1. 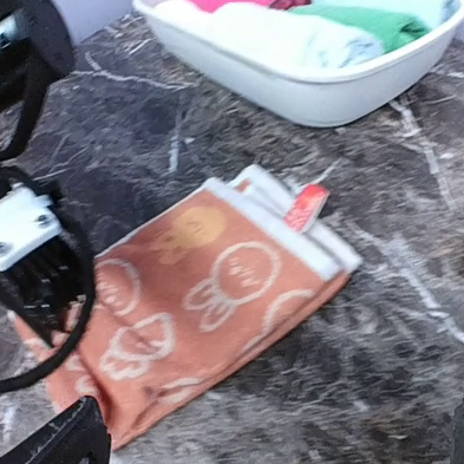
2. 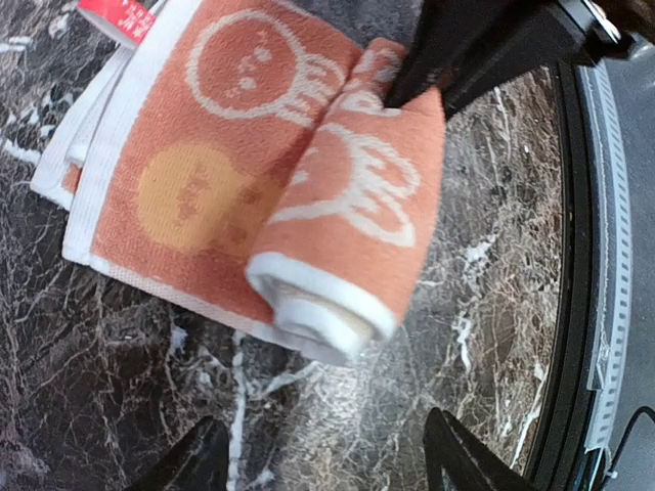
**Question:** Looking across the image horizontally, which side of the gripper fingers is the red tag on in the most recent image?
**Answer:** left

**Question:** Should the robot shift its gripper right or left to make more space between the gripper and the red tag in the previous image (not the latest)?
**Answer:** left

